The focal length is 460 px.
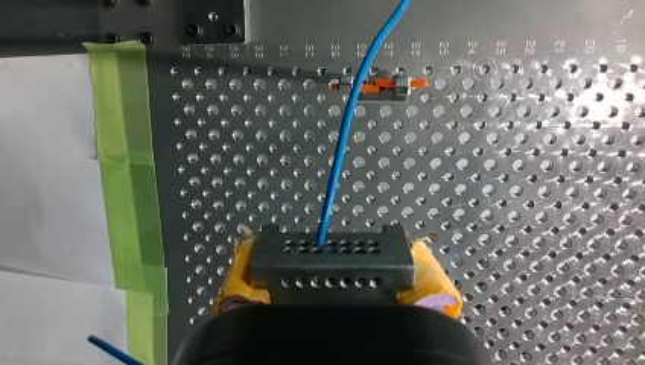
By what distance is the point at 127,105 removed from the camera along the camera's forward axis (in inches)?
15.09

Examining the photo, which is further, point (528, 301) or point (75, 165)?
point (75, 165)

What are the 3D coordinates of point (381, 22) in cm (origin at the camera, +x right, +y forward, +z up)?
(4.2, 33.9, 12.8)

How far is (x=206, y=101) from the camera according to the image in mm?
372

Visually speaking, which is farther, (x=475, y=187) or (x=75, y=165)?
(x=75, y=165)

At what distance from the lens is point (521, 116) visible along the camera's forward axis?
1.114 ft

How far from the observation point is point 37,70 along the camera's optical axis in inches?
15.29

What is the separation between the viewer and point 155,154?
38.9 centimetres

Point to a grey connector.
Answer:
(330,254)

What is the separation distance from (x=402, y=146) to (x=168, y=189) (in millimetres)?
202

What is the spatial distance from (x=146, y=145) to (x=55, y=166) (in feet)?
0.298

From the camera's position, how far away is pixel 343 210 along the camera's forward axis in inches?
14.78

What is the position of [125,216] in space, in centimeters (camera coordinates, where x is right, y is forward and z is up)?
(-17.6, 40.7, -1.9)

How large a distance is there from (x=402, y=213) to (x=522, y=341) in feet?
0.480

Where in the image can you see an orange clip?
(384, 85)

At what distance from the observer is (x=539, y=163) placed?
0.345 metres

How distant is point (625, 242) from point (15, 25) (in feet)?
1.722

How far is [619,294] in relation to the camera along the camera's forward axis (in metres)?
0.359
